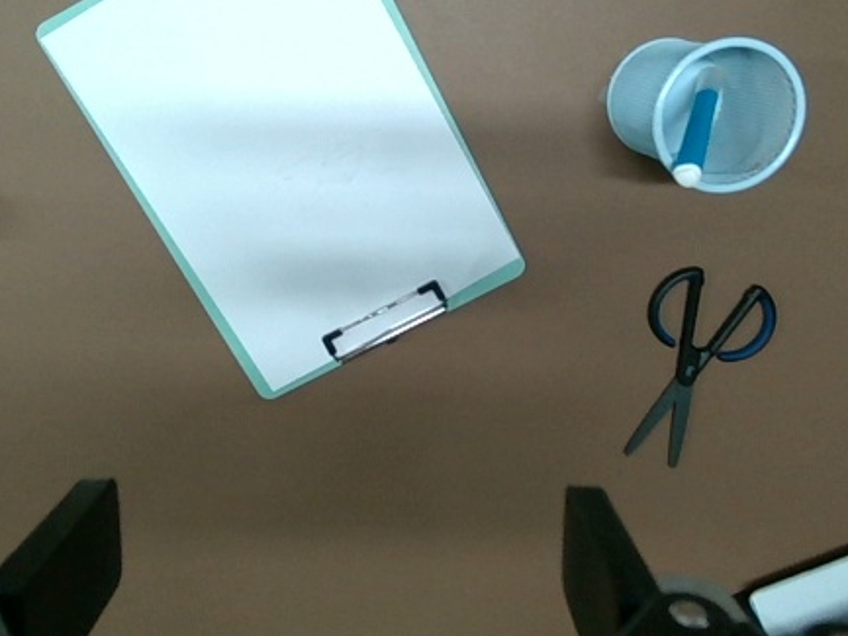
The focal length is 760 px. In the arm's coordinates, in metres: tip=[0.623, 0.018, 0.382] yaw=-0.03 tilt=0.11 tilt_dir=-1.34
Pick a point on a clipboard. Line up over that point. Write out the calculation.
Clipboard: pixel (247, 77)
Going straight down, the gripper lands at: (362, 196)
Gap right in the image ~ -0.076 m
Gap up in the image ~ 0.084 m
Image right, in the arm's axes = (cos(yaw), sin(yaw)) = (cos(-0.03), sin(-0.03)) = (1.000, -0.030)
Image up, in the arm's axes = (-sin(yaw), cos(yaw)) = (0.030, 1.000)
Move = gap right * image right + gap up * image up = -0.076 * (1.000, -0.030) + 0.084 * (0.030, 1.000) = (-0.073, 0.086) m
New position = tip + move = (0.623, 0.018) + (-0.073, 0.086) = (0.550, 0.104) m
Length of the move = sqrt((-0.073)**2 + 0.086**2) = 0.113 m
Lined up to begin with (within 0.02 m)? 0.113 >= 0.02, so no
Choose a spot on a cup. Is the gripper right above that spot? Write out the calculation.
Cup: pixel (713, 108)
Going straight down, the gripper lands at: (362, 196)
Gap right in the image ~ 0.224 m
Gap up in the image ~ 0.063 m
Image right, in the arm's axes = (cos(yaw), sin(yaw)) = (cos(-0.03), sin(-0.03)) = (1.000, -0.030)
Image up, in the arm's axes = (-sin(yaw), cos(yaw)) = (0.030, 1.000)
Move = gap right * image right + gap up * image up = 0.224 * (1.000, -0.030) + 0.063 * (0.030, 1.000) = (0.226, 0.056) m
New position = tip + move = (0.623, 0.018) + (0.226, 0.056) = (0.849, 0.074) m
Length of the move = sqrt(0.226**2 + 0.056**2) = 0.233 m
Lined up (within 0.02 m)? 0.233 >= 0.02, so no
